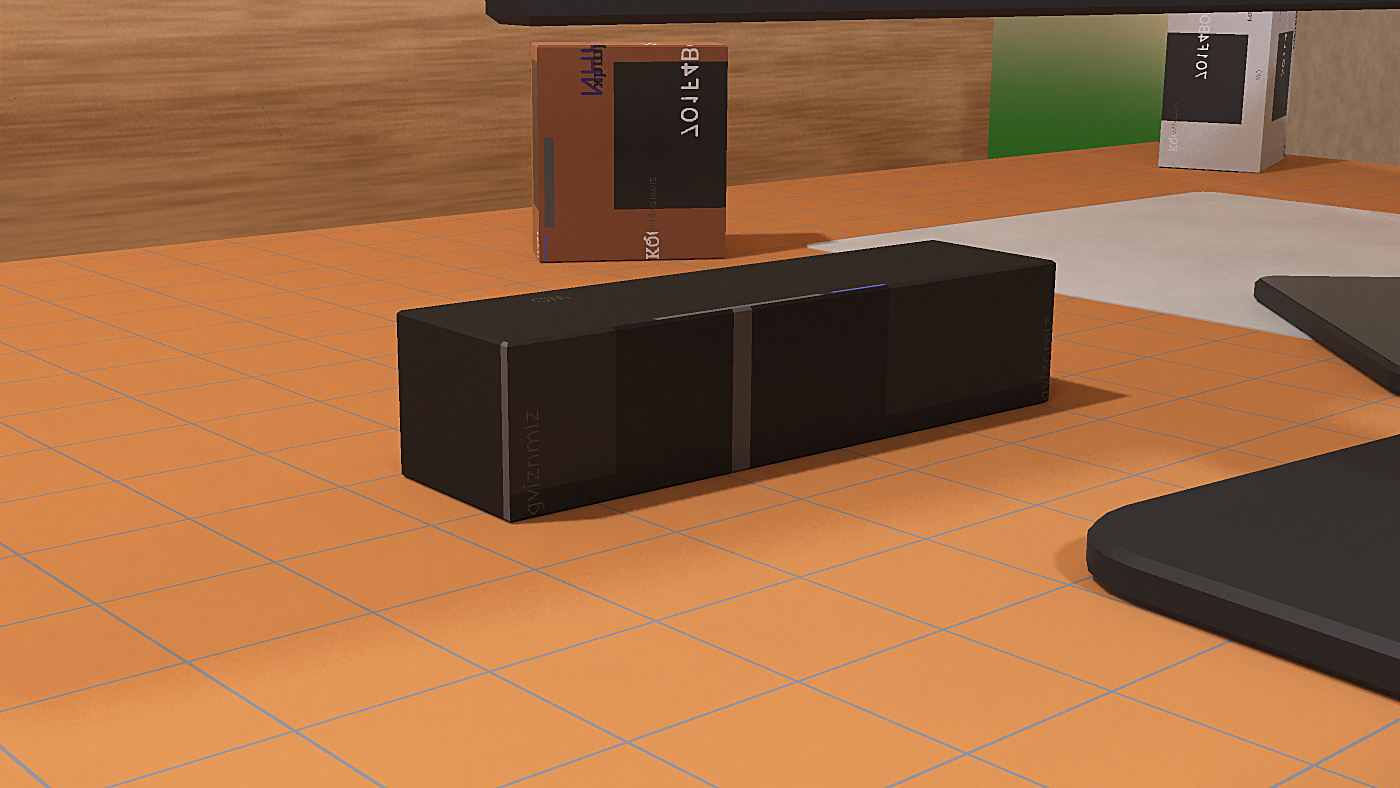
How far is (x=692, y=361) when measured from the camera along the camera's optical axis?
0.421 m

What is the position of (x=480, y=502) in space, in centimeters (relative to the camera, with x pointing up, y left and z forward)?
(-2.4, 4.9, 40.5)

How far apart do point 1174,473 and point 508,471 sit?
164 millimetres

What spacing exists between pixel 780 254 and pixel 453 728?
48.0 centimetres

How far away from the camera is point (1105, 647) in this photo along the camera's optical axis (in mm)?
329

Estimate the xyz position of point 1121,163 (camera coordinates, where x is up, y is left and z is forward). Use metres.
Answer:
(0.139, -0.255, 1.094)

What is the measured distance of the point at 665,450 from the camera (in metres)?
0.421

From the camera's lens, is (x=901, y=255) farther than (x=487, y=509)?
Yes

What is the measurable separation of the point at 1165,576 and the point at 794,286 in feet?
0.474

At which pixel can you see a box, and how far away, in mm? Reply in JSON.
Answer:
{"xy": [628, 151], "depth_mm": 722}

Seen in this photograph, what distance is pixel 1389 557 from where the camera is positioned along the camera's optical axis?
0.349 metres

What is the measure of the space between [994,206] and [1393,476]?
51.1 cm

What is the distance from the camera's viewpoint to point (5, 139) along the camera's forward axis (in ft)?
2.837

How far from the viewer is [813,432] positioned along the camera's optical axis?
0.451m

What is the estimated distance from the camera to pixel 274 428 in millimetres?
474

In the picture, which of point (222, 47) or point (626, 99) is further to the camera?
point (222, 47)

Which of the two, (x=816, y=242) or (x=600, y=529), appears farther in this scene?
(x=816, y=242)

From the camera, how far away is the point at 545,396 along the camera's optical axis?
0.396 m
